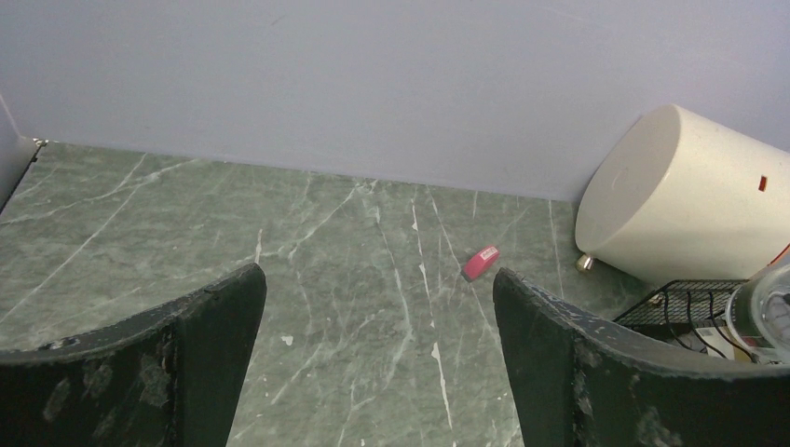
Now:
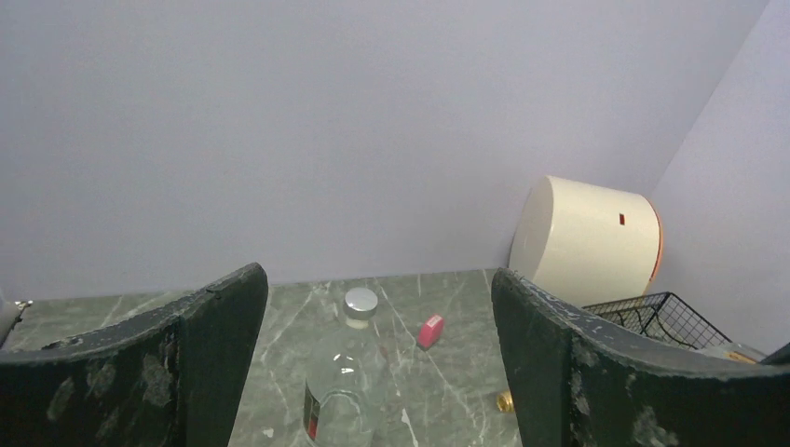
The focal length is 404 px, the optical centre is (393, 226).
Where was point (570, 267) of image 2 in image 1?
[671, 228]
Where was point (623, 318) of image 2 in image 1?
[713, 298]
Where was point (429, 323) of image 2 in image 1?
[482, 255]
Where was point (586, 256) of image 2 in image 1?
[697, 219]
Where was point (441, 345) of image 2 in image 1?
[487, 279]
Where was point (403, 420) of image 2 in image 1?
[433, 355]
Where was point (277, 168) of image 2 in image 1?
[338, 29]
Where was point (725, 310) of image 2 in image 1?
out of view
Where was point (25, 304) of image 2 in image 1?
[42, 142]
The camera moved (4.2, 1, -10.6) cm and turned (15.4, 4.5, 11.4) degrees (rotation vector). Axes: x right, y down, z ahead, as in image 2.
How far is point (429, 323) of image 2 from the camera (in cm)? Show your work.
In image 1: (482, 255)
Lens distortion: small
With the camera's turn undone = (482, 255) rotated by (-15.4, -4.5, -11.4) degrees = (468, 351)
Shift in x = 468 - 429 = 39 px
Pixels from centre = 468 - 393 = 75 px
Depth = (focal length * move right - pixels from centre * move ahead) / shift = (404 * 4.2 - 75 * (-10.6)) / 39 = (1696.8 - (-795)) / 39 = 2491.8 / 39 = 63.9 cm
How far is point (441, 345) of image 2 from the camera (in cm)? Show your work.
In image 1: (487, 279)
Lens distortion: small
With the camera's turn undone = (487, 279) rotated by (-15.4, -4.5, -11.4) degrees = (480, 376)
Shift in x = 480 - 441 = 39 px
Pixels from centre = 480 - 393 = 87 px
Depth = (focal length * move right - pixels from centre * move ahead) / shift = (404 * 4.2 - 87 * (-10.6)) / 39 = (1696.8 - (-922.2)) / 39 = 2619 / 39 = 67.2 cm
